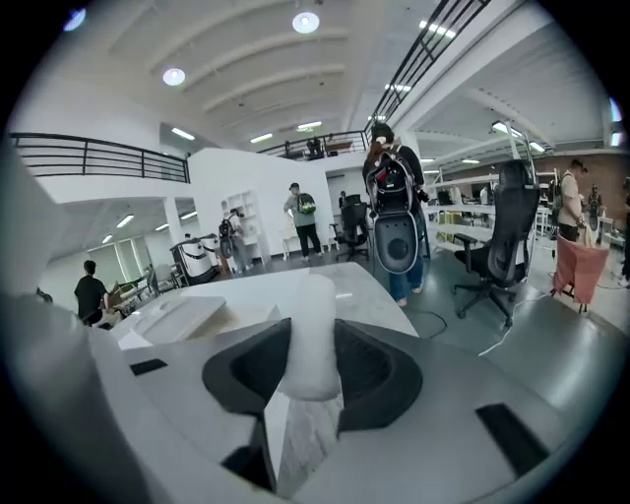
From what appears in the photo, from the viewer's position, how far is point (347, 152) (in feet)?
15.792

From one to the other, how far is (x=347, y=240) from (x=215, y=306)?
7.455 ft

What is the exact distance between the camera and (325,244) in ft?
12.308

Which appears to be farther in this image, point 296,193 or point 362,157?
point 362,157

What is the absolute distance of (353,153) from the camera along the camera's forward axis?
4382 mm

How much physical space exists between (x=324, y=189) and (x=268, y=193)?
1405 millimetres

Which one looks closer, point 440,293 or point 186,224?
point 440,293

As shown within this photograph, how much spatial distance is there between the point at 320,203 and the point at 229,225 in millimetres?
2143

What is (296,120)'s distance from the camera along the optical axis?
18.774 ft

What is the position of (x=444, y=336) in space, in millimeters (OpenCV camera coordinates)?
(910, 610, 767)

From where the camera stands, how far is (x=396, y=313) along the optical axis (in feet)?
0.928

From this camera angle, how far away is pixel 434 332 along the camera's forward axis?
32.89 inches

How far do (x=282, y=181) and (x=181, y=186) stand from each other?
2.979 metres

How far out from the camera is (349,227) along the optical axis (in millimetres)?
2363

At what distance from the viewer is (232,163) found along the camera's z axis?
333.1cm

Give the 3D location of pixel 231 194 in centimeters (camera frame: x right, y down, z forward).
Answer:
(-221.7, -147.1, 352.6)

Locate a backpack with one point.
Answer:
[392, 211]

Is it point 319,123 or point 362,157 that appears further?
point 319,123
